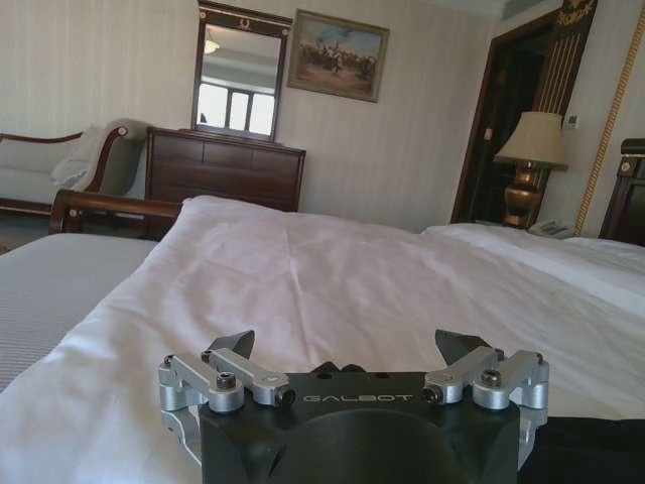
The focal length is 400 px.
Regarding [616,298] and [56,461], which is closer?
[56,461]

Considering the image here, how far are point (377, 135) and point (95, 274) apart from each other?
116.40 inches

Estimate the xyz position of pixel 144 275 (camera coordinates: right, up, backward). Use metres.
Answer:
(-0.307, -0.047, -0.673)

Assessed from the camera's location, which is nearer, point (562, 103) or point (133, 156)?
point (562, 103)

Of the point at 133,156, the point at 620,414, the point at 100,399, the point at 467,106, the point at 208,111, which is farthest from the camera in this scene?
the point at 467,106

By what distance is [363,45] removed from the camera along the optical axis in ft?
11.06

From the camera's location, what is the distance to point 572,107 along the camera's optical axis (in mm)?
2511

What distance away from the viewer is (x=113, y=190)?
2.89 meters

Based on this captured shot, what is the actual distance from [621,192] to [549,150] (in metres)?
0.46

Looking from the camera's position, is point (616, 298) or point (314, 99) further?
point (314, 99)

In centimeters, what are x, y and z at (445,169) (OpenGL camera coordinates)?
(115.1, 74.3, -377.9)

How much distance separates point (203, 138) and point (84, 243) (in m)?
1.77

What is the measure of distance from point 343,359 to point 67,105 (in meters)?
3.59

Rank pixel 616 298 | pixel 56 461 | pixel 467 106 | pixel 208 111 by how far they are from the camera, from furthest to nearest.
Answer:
1. pixel 467 106
2. pixel 208 111
3. pixel 616 298
4. pixel 56 461

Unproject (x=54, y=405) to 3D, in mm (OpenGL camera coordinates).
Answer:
(-230, -134, -335)

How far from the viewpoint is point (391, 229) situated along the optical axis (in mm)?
1637

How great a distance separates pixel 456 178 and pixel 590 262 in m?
2.83

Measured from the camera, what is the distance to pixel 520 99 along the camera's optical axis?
3.51m

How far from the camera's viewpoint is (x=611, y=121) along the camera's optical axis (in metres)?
2.22

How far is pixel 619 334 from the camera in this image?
0.78m

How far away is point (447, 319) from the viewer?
701mm

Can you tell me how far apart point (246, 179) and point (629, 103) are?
2.43 metres

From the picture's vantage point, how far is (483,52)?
3565 millimetres
